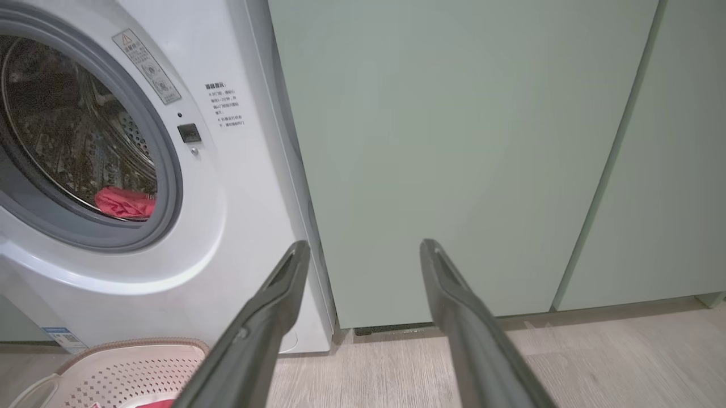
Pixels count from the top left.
<question>Which one is deeper in the image, the surface at column 159, row 216 or the surface at column 332, row 388?</question>
<answer>surface at column 332, row 388</answer>
<question>Which one is deeper in the image, the surface at column 372, row 207 or the surface at column 88, row 200?</question>
<answer>surface at column 88, row 200</answer>
<question>Which one is deeper in the image, the surface at column 430, row 348 or the surface at column 226, row 180?</question>
<answer>surface at column 430, row 348</answer>
<question>what is distance of the surface at column 416, row 84 to the camera
[m] Number only.</question>
<answer>0.324</answer>
